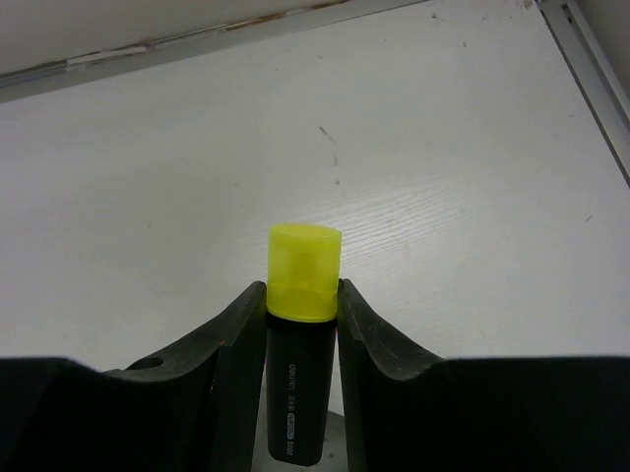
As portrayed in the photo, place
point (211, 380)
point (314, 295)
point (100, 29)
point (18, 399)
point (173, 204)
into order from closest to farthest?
point (18, 399) → point (211, 380) → point (314, 295) → point (173, 204) → point (100, 29)

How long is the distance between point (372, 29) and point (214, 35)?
0.165 meters

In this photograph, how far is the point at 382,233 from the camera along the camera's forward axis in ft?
1.140

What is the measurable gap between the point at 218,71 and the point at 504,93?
28.6 centimetres

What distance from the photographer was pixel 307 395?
0.145 m

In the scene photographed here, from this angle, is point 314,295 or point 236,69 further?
point 236,69

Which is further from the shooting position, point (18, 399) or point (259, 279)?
point (259, 279)

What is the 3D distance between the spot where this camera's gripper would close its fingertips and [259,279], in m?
0.193

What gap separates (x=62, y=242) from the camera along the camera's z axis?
0.341 metres

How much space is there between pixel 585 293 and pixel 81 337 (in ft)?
1.424

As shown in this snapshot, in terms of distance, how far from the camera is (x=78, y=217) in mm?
347

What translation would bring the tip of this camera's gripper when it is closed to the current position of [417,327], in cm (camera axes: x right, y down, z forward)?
(9.0, 5.6, 17.9)

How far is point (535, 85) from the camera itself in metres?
0.386

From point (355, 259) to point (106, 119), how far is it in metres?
0.273

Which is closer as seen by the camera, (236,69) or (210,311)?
(210,311)

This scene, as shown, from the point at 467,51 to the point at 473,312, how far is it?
0.862 feet

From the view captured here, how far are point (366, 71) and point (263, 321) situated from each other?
33.4 centimetres

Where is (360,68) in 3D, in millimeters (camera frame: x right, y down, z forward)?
(44, -171, 388)

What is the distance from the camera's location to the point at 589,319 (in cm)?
33.2

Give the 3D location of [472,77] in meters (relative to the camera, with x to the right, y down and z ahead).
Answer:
(0.156, -0.162, 0.387)

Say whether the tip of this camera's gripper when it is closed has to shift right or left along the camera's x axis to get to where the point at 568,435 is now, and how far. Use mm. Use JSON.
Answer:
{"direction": "right", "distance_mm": 25}

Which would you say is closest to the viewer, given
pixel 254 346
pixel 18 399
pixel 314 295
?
pixel 18 399

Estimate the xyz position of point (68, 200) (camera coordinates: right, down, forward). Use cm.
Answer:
(-22.6, -3.5, 35.1)

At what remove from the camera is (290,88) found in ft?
1.250

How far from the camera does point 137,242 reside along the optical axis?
342 mm

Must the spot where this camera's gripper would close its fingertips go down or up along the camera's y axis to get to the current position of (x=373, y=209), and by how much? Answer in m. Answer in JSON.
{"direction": "up", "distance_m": 0.045}

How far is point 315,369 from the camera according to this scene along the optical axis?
14.2 centimetres
